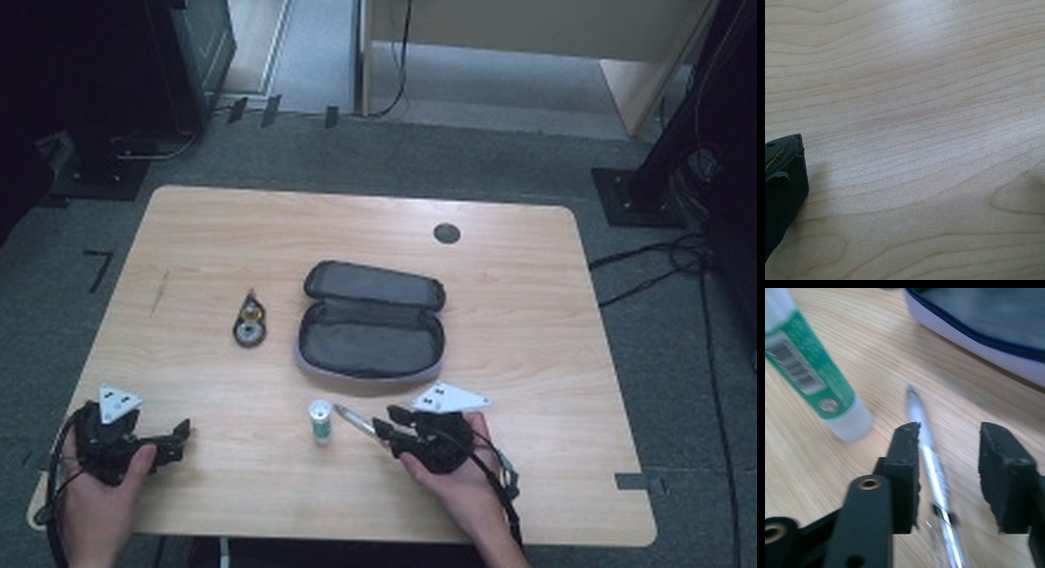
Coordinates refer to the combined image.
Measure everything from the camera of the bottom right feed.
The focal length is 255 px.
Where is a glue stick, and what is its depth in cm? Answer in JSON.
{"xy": [790, 358], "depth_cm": 10.8}
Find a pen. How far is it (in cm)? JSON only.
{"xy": [930, 455], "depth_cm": 14.1}
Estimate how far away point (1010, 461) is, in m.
0.071
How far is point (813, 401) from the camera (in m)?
0.129
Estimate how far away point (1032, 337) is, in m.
0.164
